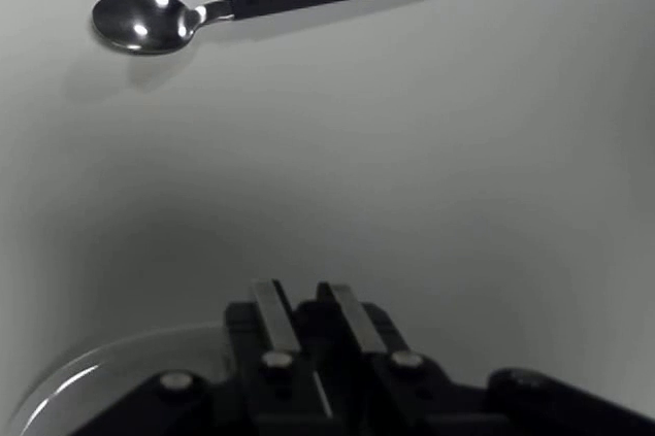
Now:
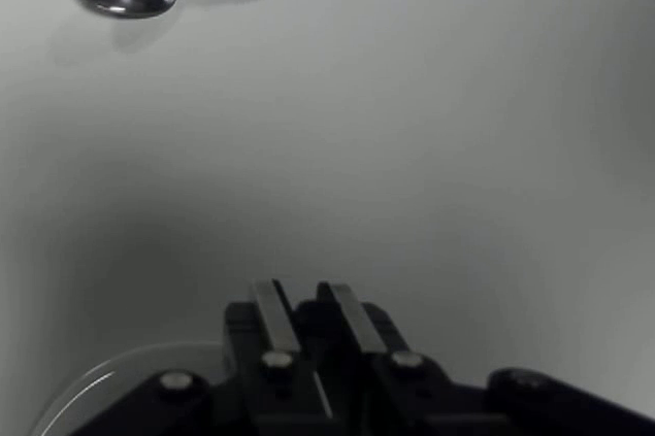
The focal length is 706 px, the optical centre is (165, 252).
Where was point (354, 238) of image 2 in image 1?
[371, 284]
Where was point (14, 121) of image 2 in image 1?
[28, 158]
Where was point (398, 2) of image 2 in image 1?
[420, 40]
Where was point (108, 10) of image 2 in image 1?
[124, 48]
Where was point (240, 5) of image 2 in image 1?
[258, 42]
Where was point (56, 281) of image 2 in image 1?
[67, 323]
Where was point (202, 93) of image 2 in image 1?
[218, 132]
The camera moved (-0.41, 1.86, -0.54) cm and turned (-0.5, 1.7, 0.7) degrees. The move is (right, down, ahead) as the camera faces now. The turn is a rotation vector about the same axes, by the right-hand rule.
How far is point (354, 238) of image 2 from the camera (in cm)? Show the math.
Match in image 1: (371, 284)
Lens distortion: small
Corrected for the turn = (371, 284) rotated by (0.5, -1.7, -0.7) degrees = (349, 275)
Parallax in y = 275 − 238 = 37 px
Pixels from centre = 275 − 252 = 23 px
Depth = (focal length × move down − pixels from centre × move ahead) ÷ parallax = (706 × 1.86 − 23 × (-0.54)) ÷ 37 = (1313.16 − (-12.42)) ÷ 37 = 1325.58 ÷ 37 = 35.8 cm
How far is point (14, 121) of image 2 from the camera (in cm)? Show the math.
Match in image 1: (28, 158)
Lens distortion: small
Corrected for the turn = (28, 158) rotated by (0.5, -1.7, -0.7) degrees = (5, 153)
Parallax in y = 153 − 121 = 32 px
Pixels from centre = 153 − 252 = -99 px
Depth = (focal length × move down − pixels from centre × move ahead) ÷ parallax = (706 × 1.86 − (-99) × (-0.54)) ÷ 32 = (1313.16 − 53.46) ÷ 32 = 1259.7 ÷ 32 = 39.4 cm
